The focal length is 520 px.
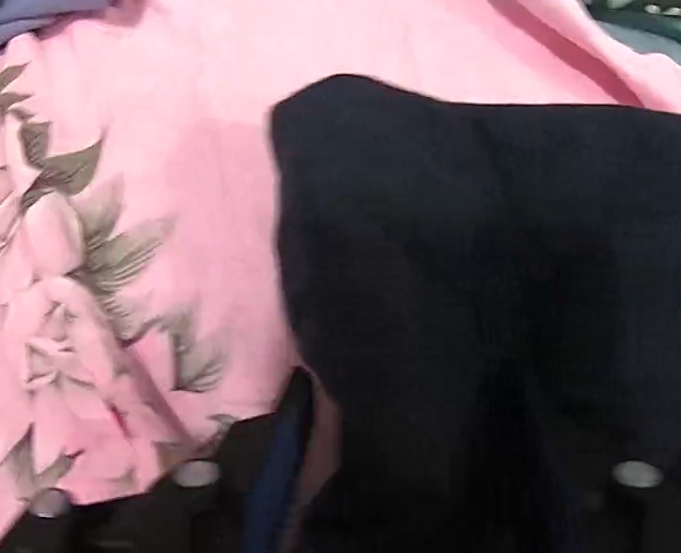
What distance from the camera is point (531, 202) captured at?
0.411ft

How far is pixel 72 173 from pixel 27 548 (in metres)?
0.17

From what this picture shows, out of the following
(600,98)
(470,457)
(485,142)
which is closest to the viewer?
(470,457)

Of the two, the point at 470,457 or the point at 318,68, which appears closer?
the point at 470,457

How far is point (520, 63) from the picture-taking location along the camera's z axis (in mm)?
220

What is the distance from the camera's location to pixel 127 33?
0.793 ft

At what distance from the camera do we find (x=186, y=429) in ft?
0.46

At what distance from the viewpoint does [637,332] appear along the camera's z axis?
0.368ft

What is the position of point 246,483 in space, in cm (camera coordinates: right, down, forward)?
(-1.7, 3.5, 8.2)

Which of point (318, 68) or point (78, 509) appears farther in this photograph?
point (318, 68)

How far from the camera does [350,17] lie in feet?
0.77

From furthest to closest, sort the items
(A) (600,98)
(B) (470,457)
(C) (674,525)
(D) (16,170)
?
(A) (600,98) → (D) (16,170) → (B) (470,457) → (C) (674,525)

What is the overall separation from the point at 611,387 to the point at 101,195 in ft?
0.62

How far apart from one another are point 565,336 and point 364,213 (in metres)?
0.06

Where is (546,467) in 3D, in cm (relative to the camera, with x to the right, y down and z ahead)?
(3.6, 3.5, 8.3)

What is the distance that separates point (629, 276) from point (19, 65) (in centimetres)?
30.1

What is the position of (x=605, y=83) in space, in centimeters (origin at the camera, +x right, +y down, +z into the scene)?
(12.6, -9.3, 21.1)

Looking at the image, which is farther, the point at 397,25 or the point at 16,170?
the point at 397,25

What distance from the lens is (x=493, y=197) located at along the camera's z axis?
0.13m

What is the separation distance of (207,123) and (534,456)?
0.18 metres

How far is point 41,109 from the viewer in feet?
0.69

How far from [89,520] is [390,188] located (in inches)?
3.88

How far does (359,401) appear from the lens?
0.376 feet
